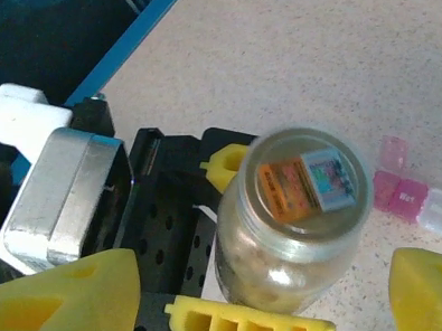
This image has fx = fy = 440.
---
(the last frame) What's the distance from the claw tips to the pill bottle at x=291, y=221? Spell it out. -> three centimetres
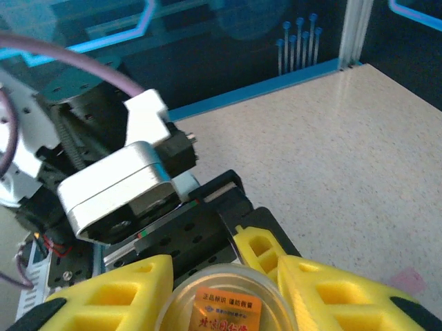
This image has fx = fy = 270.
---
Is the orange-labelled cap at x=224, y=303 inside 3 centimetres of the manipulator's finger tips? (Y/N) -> Y
